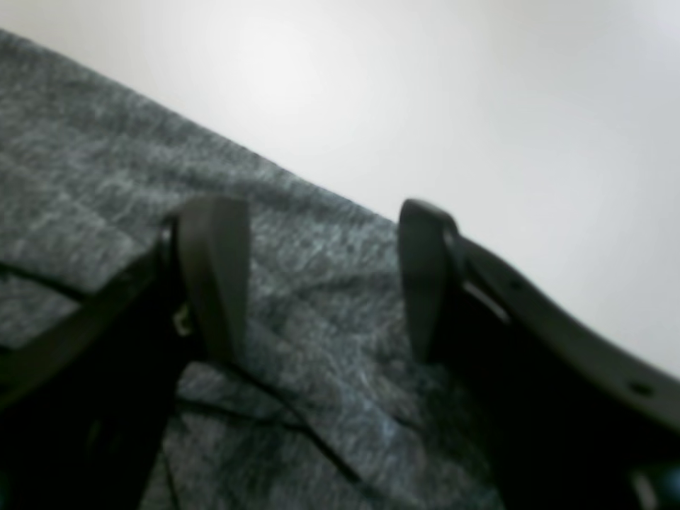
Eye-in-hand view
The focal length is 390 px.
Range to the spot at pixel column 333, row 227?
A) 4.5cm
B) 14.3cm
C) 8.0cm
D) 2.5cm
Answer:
B
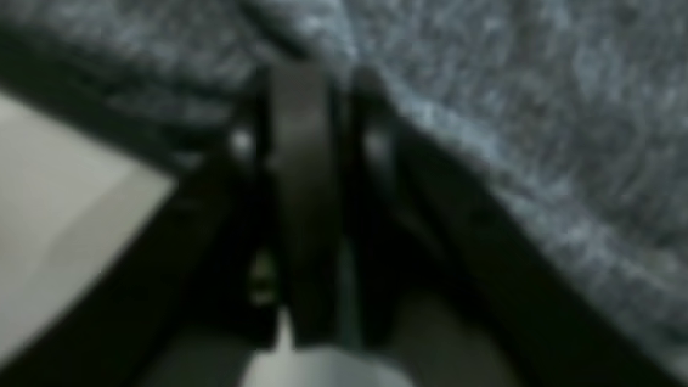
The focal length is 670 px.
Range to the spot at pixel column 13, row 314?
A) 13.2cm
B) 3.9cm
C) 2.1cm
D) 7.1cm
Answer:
A
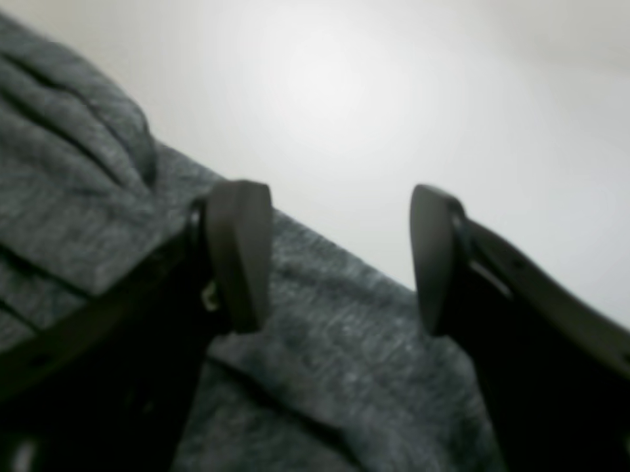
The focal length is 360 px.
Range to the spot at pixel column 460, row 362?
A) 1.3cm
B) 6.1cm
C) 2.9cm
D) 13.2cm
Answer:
D
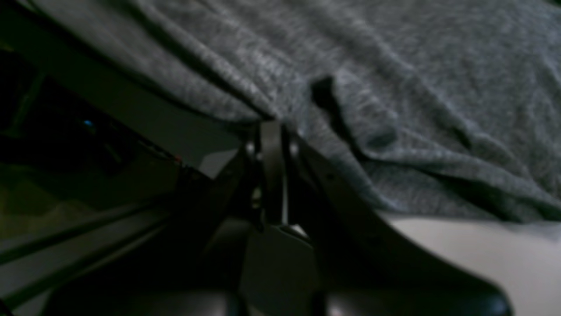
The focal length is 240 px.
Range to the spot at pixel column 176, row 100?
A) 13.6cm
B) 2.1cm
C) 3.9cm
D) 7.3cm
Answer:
A
